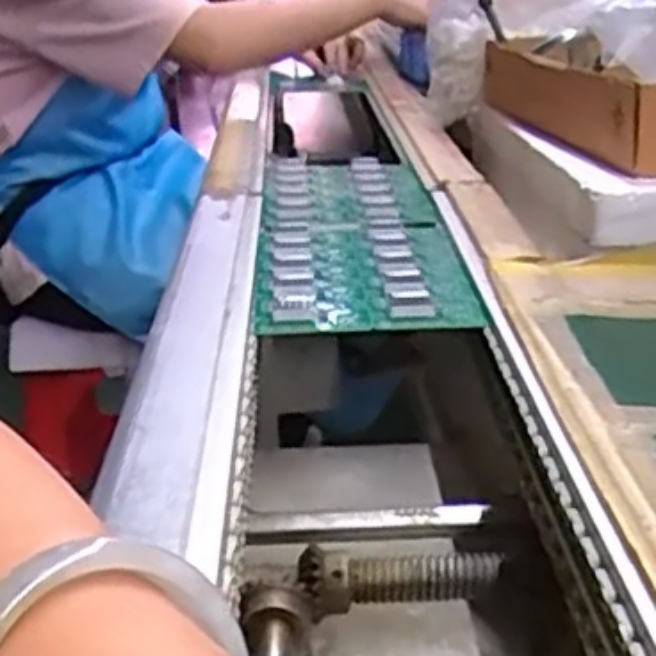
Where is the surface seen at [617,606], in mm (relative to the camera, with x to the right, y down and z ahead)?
(91, 87, 317)

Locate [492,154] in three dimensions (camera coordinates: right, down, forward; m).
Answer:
(0.141, -0.149, 0.877)

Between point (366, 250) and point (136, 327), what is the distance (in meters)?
0.700

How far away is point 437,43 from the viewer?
1040 mm

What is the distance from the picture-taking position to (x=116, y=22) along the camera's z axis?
4.163 ft

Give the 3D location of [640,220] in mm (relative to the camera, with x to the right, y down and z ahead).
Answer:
(190, -65, 619)

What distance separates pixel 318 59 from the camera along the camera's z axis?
5.011ft

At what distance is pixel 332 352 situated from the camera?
1.188m

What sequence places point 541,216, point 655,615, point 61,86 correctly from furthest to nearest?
point 61,86
point 541,216
point 655,615

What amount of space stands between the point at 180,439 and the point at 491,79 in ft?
2.007

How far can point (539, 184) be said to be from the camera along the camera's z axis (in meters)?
0.740

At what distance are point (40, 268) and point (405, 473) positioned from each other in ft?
2.918

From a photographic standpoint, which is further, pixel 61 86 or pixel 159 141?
pixel 159 141

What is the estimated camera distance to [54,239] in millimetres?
1380

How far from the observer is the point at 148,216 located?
1.415 m

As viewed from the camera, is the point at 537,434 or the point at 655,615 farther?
the point at 537,434

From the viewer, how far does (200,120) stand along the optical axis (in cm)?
157.6

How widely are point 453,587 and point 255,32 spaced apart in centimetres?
124.2

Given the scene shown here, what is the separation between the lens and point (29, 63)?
52.74 inches

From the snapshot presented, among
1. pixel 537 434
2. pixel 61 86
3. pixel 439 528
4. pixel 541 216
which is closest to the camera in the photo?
pixel 537 434

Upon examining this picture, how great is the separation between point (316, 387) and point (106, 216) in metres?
0.402

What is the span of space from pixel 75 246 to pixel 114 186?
11.3 centimetres

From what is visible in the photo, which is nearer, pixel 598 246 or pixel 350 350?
pixel 598 246
